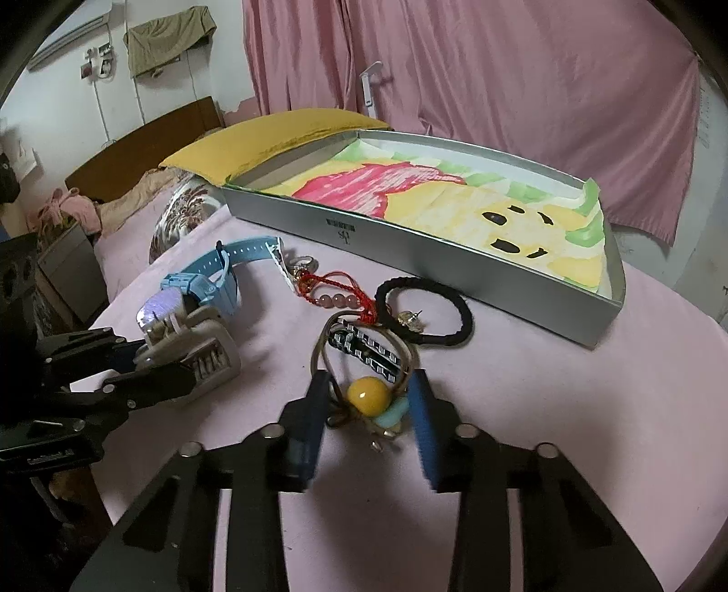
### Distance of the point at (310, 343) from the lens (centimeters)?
15.7 centimetres

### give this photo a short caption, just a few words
gripper over bracelets and hair accessories

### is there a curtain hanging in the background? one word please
yes

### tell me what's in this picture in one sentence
a black gripper is over a pink surface with bracelets, hair ties and a hair clip on it, next to a grey tray with a yellow bear painted inside.

